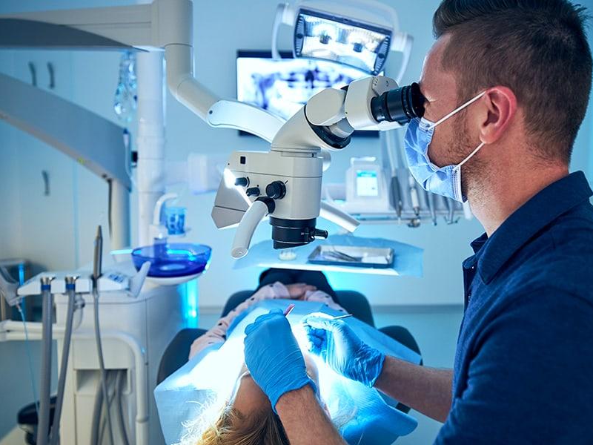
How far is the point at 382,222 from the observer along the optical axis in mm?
2040

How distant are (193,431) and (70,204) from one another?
2.83 metres

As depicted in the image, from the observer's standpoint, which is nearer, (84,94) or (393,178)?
(393,178)

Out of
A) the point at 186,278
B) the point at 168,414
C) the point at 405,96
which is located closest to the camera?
the point at 405,96

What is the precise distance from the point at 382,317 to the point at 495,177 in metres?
3.10

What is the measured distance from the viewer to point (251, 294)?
228cm

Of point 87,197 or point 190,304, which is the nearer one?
point 190,304

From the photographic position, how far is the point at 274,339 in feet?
3.47

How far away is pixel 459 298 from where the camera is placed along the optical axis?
154 inches

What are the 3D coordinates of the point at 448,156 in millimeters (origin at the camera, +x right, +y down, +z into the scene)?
(273, -119, 909)

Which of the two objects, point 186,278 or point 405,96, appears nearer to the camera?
point 405,96

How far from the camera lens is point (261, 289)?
7.03ft

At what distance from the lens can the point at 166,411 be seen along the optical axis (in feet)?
4.37

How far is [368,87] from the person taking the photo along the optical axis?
79 centimetres

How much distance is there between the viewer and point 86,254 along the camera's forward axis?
3759 mm

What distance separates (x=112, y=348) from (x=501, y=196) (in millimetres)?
1247

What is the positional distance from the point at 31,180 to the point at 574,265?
12.4ft

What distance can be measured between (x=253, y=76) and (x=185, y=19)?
243cm

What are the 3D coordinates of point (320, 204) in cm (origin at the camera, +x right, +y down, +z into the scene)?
(5, -4, 102)

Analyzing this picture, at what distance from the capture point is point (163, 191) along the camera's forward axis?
170cm

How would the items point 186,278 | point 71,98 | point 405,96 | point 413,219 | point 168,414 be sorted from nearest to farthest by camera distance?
point 405,96, point 168,414, point 186,278, point 413,219, point 71,98

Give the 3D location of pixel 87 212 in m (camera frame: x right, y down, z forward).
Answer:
(-1.51, -0.07, 3.72)

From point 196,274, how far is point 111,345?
330 mm
